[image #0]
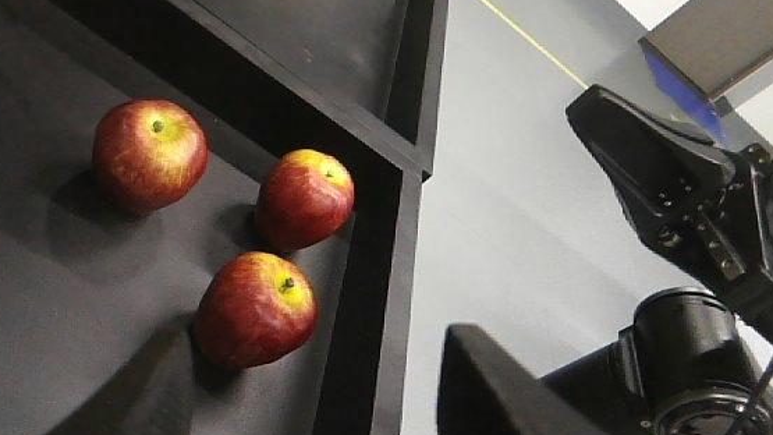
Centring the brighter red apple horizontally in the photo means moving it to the right.
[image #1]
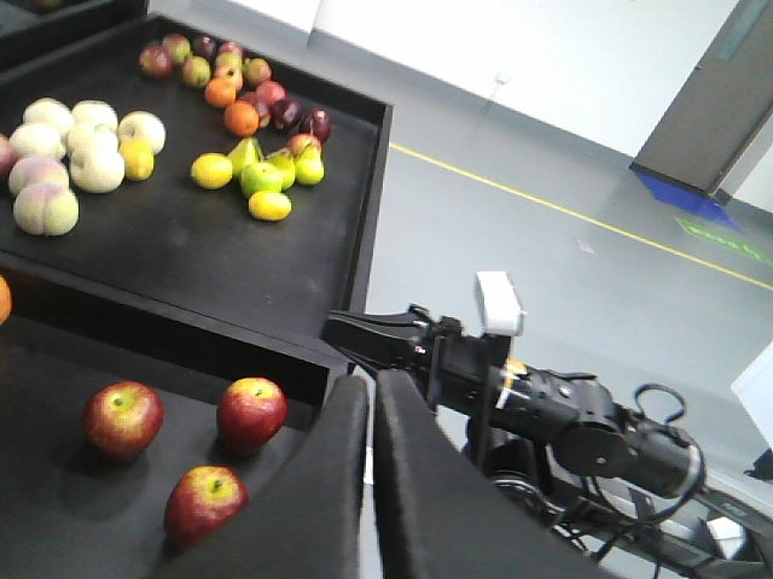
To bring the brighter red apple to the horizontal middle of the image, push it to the right.
